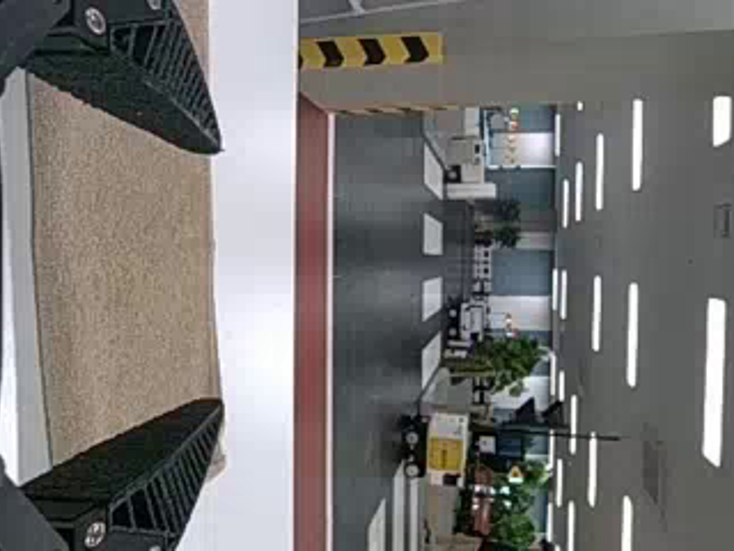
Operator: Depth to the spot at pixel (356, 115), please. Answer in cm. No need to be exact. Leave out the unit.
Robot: 381
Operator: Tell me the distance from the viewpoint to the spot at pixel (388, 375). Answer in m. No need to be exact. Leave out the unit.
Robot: 4.87
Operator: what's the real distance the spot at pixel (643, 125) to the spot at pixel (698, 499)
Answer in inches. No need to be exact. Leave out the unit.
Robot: 164
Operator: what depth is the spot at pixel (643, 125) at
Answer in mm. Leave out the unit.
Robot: 5678
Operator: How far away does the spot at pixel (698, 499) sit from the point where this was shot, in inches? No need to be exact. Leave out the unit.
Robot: 152
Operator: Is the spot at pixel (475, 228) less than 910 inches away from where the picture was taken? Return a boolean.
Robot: true
